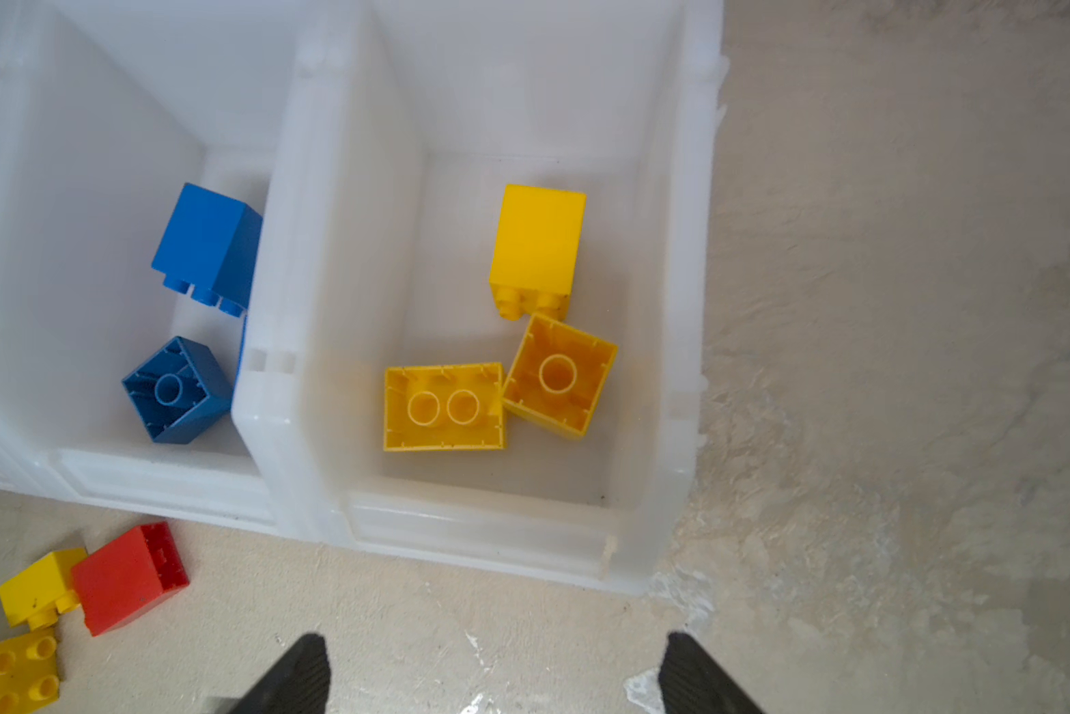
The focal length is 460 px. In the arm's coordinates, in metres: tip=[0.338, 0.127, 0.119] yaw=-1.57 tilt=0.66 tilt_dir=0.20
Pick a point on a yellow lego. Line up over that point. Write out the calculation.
Yellow lego: at (541, 220)
Where the gripper would land: (527, 577)
Gap right in the image ≈ 0.010 m
Gap up in the image ≈ 0.129 m
Image right, in the arm's axes = (cos(yaw), sin(yaw)) = (cos(-1.57), sin(-1.57)) = (0.001, -1.000)
Image up, in the arm's axes = (-sin(yaw), cos(yaw)) = (1.000, 0.001)
Move = gap right × image right + gap up × image up = 0.010 × (0.001, -1.000) + 0.129 × (1.000, 0.001) = (0.129, -0.010) m
Goal = tip + move = (0.338, 0.127) + (0.129, -0.010) = (0.467, 0.117) m
Distance to move = √(0.129² + (-0.010)²) = 0.129 m
Lined up to begin with (within 0.02 m)? 0.129 ≥ 0.02, so no
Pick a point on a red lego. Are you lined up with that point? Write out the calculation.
Red lego: at (131, 573)
Where the gripper would land: (527, 577)
Gap right in the image ≈ -0.174 m
Gap up in the image ≈ 0.000 m
Image right, in the arm's axes = (cos(yaw), sin(yaw)) = (cos(-1.57), sin(-1.57)) = (0.001, -1.000)
Image up, in the arm's axes = (-sin(yaw), cos(yaw)) = (1.000, 0.001)
Move = gap right × image right + gap up × image up = -0.174 × (0.001, -1.000) + 0.000 × (1.000, 0.001) = (0.000, 0.174) m
Goal = tip + move = (0.338, 0.127) + (0.000, 0.174) = (0.338, 0.301) m
Distance to move = √(0.000² + 0.174²) = 0.174 m
Lined up (within 0.02 m)? 0.174 ≥ 0.02, so no
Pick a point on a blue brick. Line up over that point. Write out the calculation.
Blue brick: at (204, 257)
Where the gripper would land: (527, 577)
Gap right in the image ≈ -0.132 m
Gap up in the image ≈ 0.124 m
Image right, in the arm's axes = (cos(yaw), sin(yaw)) = (cos(-1.57), sin(-1.57)) = (0.001, -1.000)
Image up, in the arm's axes = (-sin(yaw), cos(yaw)) = (1.000, 0.001)
Move = gap right × image right + gap up × image up = -0.132 × (0.001, -1.000) + 0.124 × (1.000, 0.001) = (0.124, 0.132) m
Goal = tip + move = (0.338, 0.127) + (0.124, 0.132) = (0.462, 0.259) m
Distance to move = √(0.124² + 0.132²) = 0.181 m
Lined up to begin with (within 0.02 m)? 0.181 ≥ 0.02, so no
